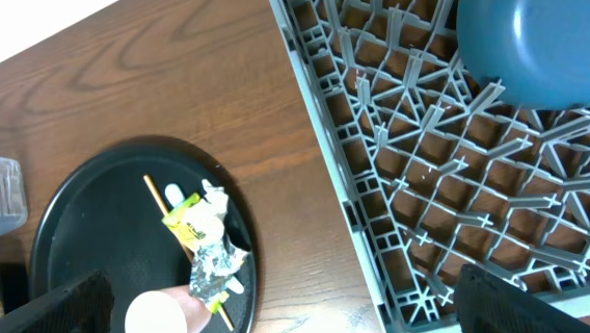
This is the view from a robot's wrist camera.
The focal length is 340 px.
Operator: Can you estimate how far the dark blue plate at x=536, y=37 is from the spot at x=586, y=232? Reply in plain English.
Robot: I'd say 7.8 inches.
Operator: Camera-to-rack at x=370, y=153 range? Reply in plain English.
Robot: Maybe 15.6 inches.
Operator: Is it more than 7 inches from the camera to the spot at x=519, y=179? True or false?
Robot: true
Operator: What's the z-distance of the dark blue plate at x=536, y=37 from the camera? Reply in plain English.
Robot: Its depth is about 11.0 inches.
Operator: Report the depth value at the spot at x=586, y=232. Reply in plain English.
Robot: I'd say 13.2 inches.
